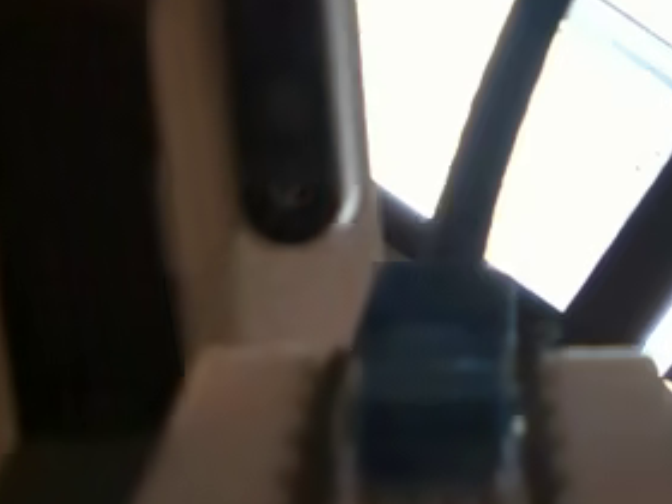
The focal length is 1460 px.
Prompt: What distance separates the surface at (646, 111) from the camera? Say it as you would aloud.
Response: Thirteen feet.

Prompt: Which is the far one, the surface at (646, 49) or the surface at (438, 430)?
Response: The surface at (646, 49).

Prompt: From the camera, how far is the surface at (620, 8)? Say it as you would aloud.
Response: Thirteen feet.

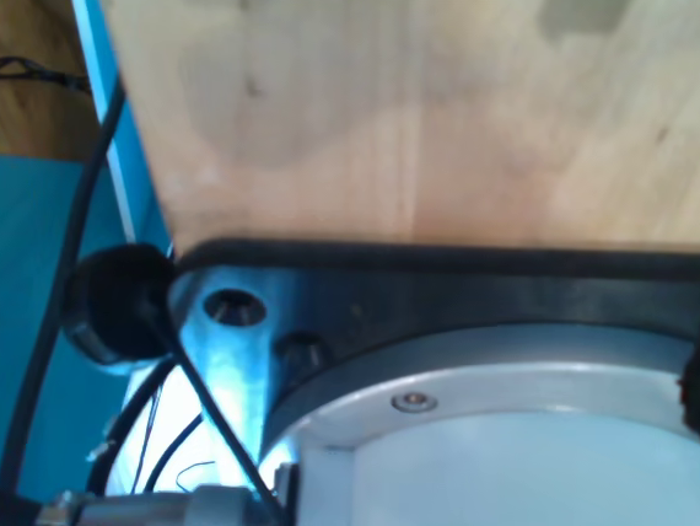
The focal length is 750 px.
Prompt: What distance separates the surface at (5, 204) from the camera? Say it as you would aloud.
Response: Four feet.

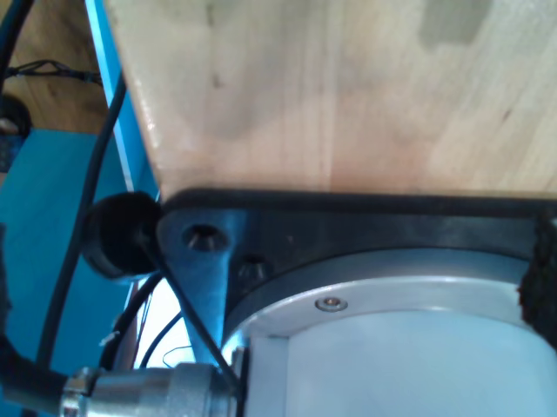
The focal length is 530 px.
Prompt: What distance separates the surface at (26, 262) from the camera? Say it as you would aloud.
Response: Four feet.

